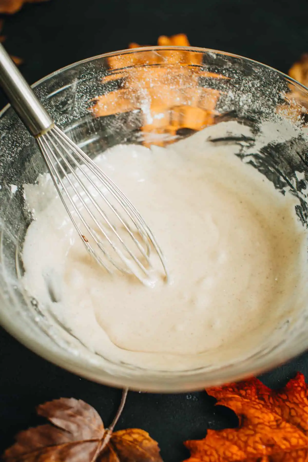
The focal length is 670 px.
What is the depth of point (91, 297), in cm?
48.3
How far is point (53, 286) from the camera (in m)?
0.486
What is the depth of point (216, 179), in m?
0.542
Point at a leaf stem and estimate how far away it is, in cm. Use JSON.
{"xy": [112, 424], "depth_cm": 43.5}
